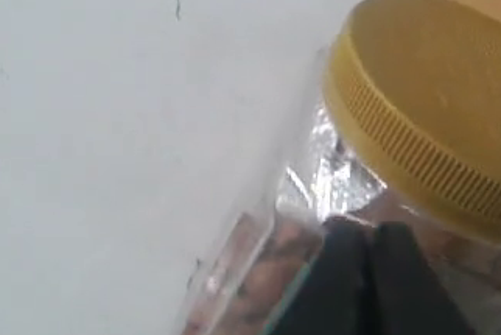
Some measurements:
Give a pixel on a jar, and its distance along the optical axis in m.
(391, 201), 0.20 meters
